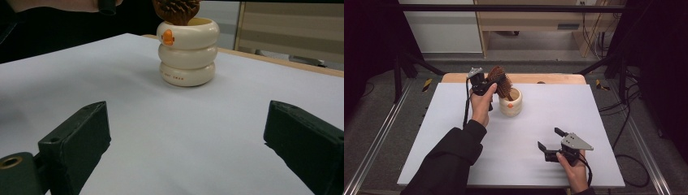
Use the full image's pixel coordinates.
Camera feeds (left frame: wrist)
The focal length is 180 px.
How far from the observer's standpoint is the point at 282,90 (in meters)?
0.287

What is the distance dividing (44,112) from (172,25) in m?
0.229

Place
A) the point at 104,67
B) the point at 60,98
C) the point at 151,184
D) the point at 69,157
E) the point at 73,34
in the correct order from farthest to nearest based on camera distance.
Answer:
1. the point at 73,34
2. the point at 104,67
3. the point at 60,98
4. the point at 151,184
5. the point at 69,157

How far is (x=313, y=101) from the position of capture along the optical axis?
0.258 meters

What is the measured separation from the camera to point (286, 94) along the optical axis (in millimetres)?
277

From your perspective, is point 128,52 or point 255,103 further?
point 128,52

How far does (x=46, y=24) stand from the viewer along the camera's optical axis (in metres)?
0.785

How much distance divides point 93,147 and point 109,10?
9.68 inches

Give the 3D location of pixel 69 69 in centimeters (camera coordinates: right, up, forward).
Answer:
(-22.4, 5.9, 38.4)

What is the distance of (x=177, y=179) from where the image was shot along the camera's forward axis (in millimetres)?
163

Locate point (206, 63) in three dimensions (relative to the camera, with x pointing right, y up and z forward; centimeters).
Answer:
(5.7, 5.6, 28.7)

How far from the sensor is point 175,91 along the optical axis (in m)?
0.295

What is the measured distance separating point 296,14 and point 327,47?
0.287 metres

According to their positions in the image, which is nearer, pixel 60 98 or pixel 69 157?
pixel 69 157

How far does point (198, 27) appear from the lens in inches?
10.16

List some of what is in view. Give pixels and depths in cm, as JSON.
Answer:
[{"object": "cup", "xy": [187, 52], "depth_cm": 27.2}, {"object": "hairbrush", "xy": [176, 10], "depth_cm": 27.8}]

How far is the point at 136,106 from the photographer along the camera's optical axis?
26.2cm

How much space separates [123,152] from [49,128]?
114 millimetres
